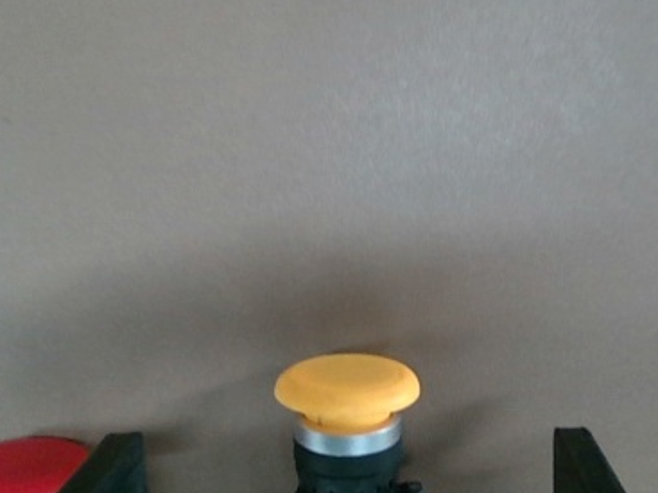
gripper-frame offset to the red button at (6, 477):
9.7 cm left, 2.3 cm down, 2.6 cm forward
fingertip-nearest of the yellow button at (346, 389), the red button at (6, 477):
the yellow button
